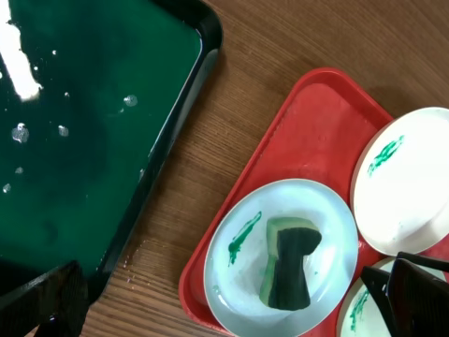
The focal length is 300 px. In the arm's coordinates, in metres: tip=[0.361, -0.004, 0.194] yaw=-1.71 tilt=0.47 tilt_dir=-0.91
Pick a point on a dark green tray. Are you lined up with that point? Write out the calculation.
Dark green tray: at (45, 214)
Where the gripper would land: (164, 177)
Offset right in the picture ≈ -0.101 m
Offset up in the picture ≈ -0.028 m
Picture right, in the arm's axes = (cos(yaw), sin(yaw)) = (cos(-1.71), sin(-1.71)) = (-0.139, -0.990)
Picture up, in the arm's axes = (-sin(yaw), cos(yaw)) = (0.990, -0.139)
Move = offset right × picture right + offset up × picture up = -0.101 × (-0.139, -0.990) + (-0.028) × (0.990, -0.139) = (-0.014, 0.104) m
New position = tip + move = (0.361, -0.004) + (-0.014, 0.104) = (0.347, 0.100) m
Distance to move = √((-0.014)² + 0.104²) = 0.105 m
Lined up (within 0.02 m)? 0.105 ≥ 0.02, so no
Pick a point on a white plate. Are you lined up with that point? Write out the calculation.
White plate: at (300, 197)
Where the gripper would land: (164, 177)
Offset right in the picture ≈ 0.145 m
Offset up in the picture ≈ -0.029 m
Picture right, in the arm's axes = (cos(yaw), sin(yaw)) = (cos(-1.71), sin(-1.71)) = (-0.139, -0.990)
Picture up, in the arm's axes = (-sin(yaw), cos(yaw)) = (0.990, -0.139)
Move = offset right × picture right + offset up × picture up = 0.145 × (-0.139, -0.990) + (-0.029) × (0.990, -0.139) = (-0.049, -0.140) m
New position = tip + move = (0.361, -0.004) + (-0.049, -0.140) = (0.312, -0.144) m
Distance to move = √((-0.049)² + (-0.140)²) = 0.148 m
Lined up (within 0.02 m)? 0.148 ≥ 0.02, so no
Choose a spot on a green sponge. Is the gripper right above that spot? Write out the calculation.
Green sponge: at (292, 233)
Where the gripper would land: (164, 177)
Offset right in the picture ≈ 0.119 m
Offset up in the picture ≈ -0.057 m
Picture right, in the arm's axes = (cos(yaw), sin(yaw)) = (cos(-1.71), sin(-1.71)) = (-0.139, -0.990)
Picture up, in the arm's axes = (-sin(yaw), cos(yaw)) = (0.990, -0.139)
Move = offset right × picture right + offset up × picture up = 0.119 × (-0.139, -0.990) + (-0.057) × (0.990, -0.139) = (-0.073, -0.110) m
New position = tip + move = (0.361, -0.004) + (-0.073, -0.110) = (0.288, -0.114) m
Distance to move = √((-0.073)² + (-0.110)²) = 0.132 m
Lined up (within 0.02 m)? 0.132 ≥ 0.02, so no
